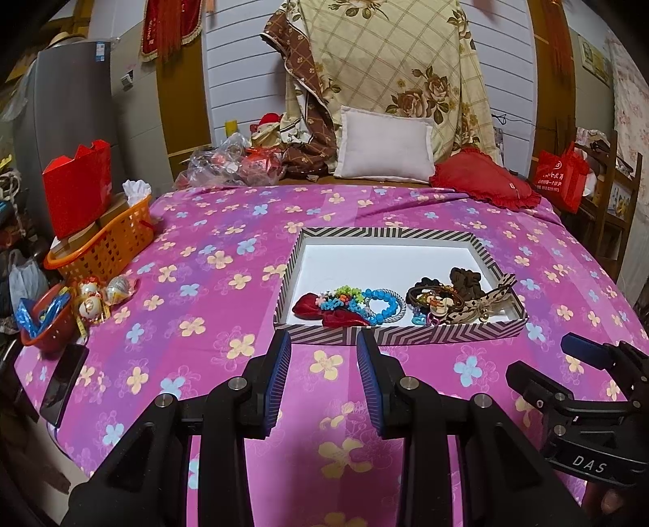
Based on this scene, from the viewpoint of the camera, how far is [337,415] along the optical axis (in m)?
0.210

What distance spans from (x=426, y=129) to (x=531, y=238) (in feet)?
2.314

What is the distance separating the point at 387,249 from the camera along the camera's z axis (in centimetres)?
42.9

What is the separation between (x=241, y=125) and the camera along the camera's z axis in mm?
1043

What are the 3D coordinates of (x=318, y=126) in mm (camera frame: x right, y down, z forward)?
(-27, -587, 881)

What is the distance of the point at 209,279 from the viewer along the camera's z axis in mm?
388

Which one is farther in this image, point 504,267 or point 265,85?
point 265,85

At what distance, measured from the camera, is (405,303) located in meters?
0.322

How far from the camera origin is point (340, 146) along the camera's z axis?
0.923 m

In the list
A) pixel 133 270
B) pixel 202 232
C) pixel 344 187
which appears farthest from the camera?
pixel 344 187

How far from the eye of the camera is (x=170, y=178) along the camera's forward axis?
1.236m

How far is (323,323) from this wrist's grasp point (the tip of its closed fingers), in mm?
127

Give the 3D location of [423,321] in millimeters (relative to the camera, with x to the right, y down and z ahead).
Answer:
(124, 62, 293)

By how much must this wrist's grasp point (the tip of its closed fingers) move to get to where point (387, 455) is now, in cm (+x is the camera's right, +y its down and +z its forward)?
(5.6, 12.8, 4.2)

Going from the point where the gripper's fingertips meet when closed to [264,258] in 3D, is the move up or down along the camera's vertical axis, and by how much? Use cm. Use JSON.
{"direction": "up", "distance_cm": 5.8}

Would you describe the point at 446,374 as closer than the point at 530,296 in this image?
Yes

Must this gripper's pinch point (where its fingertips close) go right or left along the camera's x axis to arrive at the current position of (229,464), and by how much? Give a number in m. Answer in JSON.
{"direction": "left", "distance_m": 0.023}

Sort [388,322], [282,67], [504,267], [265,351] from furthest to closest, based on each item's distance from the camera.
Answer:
[282,67] → [504,267] → [388,322] → [265,351]

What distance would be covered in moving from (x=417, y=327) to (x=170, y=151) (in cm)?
153.5

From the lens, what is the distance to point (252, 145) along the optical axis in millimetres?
944

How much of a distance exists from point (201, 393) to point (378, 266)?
1.019 feet

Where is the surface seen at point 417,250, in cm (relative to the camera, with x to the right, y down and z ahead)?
(16.4, -3.8, 42.2)

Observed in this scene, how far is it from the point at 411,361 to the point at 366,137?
2.979 ft

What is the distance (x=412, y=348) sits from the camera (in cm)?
26.6

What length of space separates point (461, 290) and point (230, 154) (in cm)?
97.5

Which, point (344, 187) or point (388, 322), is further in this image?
point (344, 187)

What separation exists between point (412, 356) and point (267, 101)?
1.210 m
